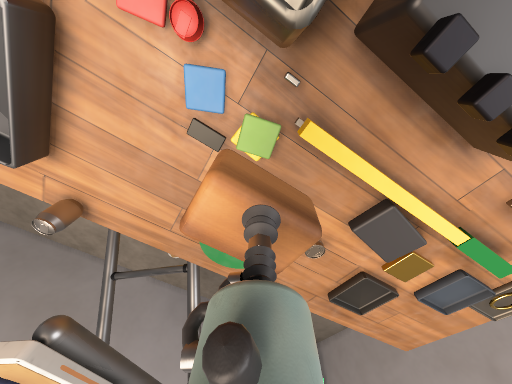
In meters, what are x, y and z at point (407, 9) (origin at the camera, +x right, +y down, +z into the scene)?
(0.119, -0.144, 0.152)

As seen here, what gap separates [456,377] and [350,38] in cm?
220.1

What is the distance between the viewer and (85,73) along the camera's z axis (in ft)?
0.939

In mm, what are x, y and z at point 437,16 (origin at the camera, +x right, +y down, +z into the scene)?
(140, -135, 149)

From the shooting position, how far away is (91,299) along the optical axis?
145.4 centimetres

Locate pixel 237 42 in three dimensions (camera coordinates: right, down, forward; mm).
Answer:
(-25, -200, 259)

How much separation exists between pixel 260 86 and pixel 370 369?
252.7 centimetres

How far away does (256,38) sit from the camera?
0.839 feet

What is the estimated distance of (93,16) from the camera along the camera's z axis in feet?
0.824

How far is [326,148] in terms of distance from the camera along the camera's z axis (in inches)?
11.56

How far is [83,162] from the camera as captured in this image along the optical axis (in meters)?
0.364

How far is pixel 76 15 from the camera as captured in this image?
252mm

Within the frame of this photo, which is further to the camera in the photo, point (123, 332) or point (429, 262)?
point (123, 332)

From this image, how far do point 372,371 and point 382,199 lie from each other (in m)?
2.250

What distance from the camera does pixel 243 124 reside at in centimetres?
29.9

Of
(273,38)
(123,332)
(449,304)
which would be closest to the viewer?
(273,38)

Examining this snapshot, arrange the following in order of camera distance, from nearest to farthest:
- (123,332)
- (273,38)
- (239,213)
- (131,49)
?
(239,213) < (273,38) < (131,49) < (123,332)

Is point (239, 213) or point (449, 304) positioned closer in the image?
point (239, 213)

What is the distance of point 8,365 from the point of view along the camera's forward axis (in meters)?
0.289

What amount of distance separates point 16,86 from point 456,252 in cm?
83.9

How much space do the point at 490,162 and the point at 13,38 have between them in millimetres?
698

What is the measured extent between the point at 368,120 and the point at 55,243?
7.489ft
